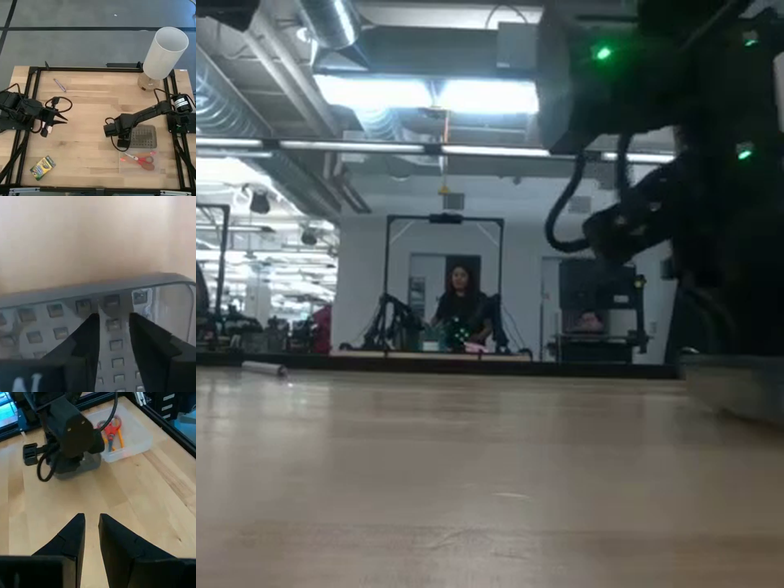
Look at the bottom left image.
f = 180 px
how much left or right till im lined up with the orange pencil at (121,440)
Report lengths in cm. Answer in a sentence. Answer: The side offset from the fingertips to the orange pencil at (121,440) works out to 11.8 cm to the right.
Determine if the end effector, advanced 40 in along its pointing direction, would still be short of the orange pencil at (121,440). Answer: No.
